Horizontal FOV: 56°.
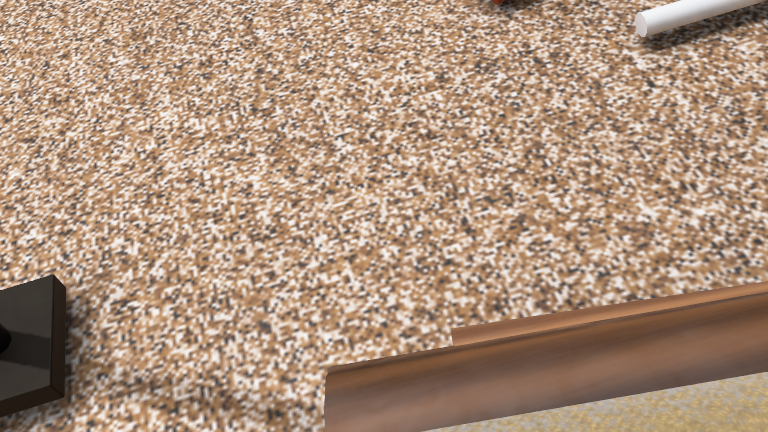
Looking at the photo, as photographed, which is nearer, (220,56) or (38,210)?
(38,210)

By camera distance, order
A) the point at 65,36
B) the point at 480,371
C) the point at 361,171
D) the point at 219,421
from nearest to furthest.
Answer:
1. the point at 480,371
2. the point at 219,421
3. the point at 361,171
4. the point at 65,36

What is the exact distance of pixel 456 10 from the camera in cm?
105.2

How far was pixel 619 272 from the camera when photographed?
747mm

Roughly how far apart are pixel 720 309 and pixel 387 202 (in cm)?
42.6

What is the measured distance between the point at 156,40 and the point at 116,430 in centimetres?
62.9

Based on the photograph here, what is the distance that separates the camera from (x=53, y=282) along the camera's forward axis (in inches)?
31.07

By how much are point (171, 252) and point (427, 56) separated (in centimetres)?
43.3

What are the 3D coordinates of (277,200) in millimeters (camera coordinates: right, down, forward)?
(-129, -19, 875)

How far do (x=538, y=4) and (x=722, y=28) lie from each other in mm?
245

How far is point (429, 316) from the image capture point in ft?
2.451

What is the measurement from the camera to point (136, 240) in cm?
86.8

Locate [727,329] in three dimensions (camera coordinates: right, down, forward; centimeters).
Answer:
(22.7, 7.5, 47.7)

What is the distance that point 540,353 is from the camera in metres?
0.490

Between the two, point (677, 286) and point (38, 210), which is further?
point (38, 210)

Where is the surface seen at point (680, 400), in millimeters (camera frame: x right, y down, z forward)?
(151, 94, 368)

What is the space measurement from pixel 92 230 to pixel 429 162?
0.422 metres

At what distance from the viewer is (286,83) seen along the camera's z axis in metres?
1.006

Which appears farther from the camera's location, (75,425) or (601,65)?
(601,65)

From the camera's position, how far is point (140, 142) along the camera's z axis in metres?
0.974

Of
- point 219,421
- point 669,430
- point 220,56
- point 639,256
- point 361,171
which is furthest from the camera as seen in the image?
point 220,56

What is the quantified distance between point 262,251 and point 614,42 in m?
0.538

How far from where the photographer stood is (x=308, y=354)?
0.740 metres
